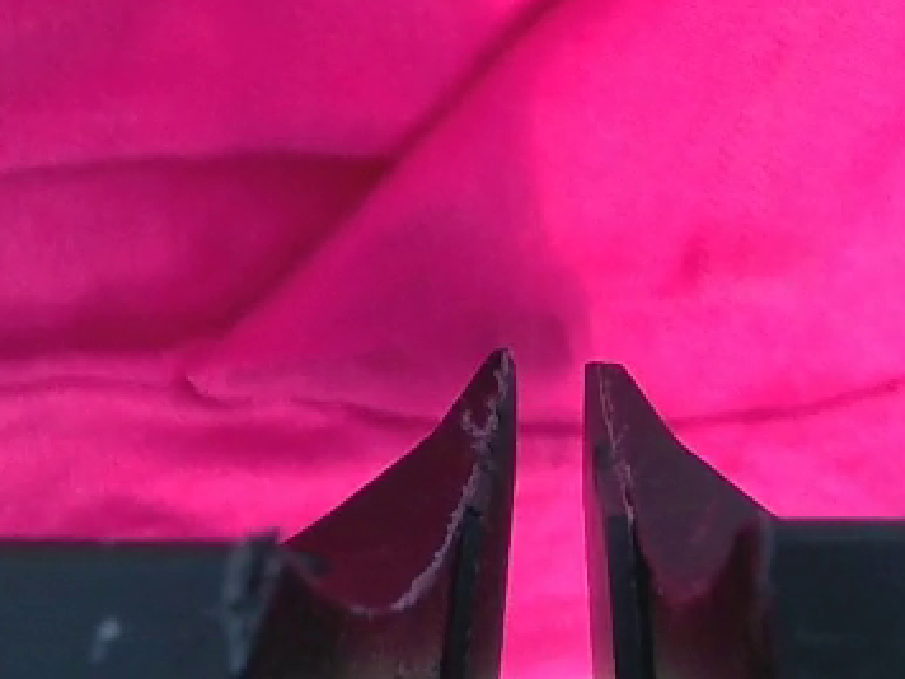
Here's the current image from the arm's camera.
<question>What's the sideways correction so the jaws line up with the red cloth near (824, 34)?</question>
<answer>4.0 centimetres right</answer>
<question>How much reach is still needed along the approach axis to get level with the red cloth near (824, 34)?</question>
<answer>3.6 centimetres</answer>
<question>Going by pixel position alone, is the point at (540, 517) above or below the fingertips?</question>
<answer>below</answer>
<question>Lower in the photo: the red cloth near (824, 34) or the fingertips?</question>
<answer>the fingertips</answer>
